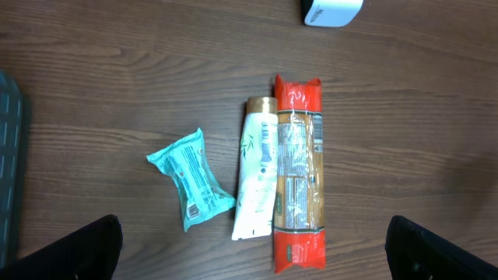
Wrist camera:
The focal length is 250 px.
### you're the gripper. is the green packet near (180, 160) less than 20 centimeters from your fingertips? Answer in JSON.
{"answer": false}

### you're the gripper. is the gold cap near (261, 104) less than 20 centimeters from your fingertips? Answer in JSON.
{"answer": false}

